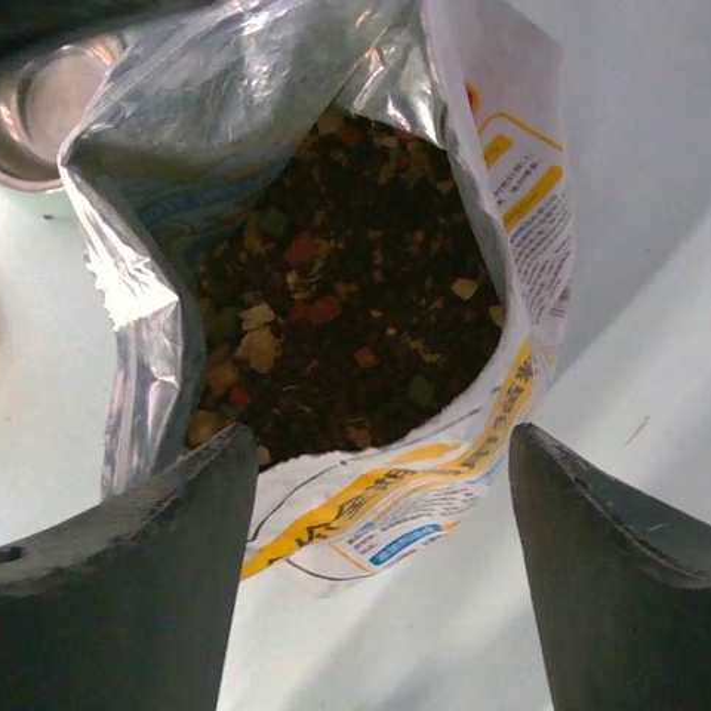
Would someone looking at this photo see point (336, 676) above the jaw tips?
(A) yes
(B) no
(B) no
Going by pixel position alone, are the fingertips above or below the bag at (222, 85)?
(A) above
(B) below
(B) below
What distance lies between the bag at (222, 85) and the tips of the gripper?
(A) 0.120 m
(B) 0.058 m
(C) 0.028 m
(A) 0.120 m
